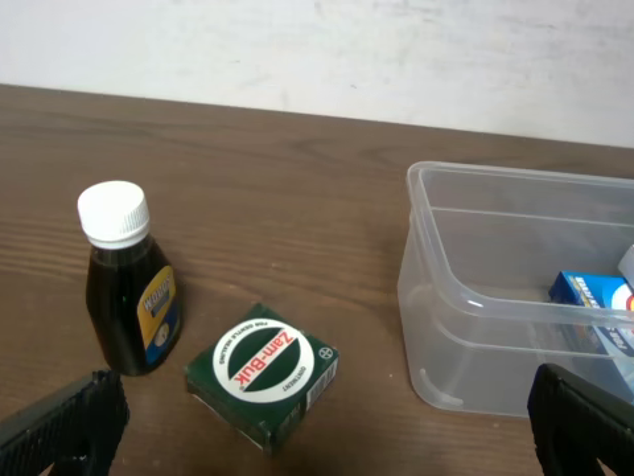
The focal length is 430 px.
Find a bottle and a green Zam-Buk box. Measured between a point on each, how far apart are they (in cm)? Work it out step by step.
Bottle: at (134, 306), depth ≈ 22.0 cm
Green Zam-Buk box: at (259, 377), depth ≈ 23.0 cm
Difference in the image plane ≈ 7.5 cm
Depth difference = 23.0 − 22.0 = 1.0 cm
Total distance = √(difference in the image plane² + depth difference²) = √(7.5² + 1.0²) = 7.6 cm
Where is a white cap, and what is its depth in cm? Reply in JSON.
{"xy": [110, 204], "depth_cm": 20.1}
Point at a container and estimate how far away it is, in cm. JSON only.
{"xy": [513, 225], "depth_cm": 31.0}
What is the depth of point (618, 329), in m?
0.196
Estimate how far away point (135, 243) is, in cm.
20.8
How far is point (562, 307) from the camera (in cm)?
19.5
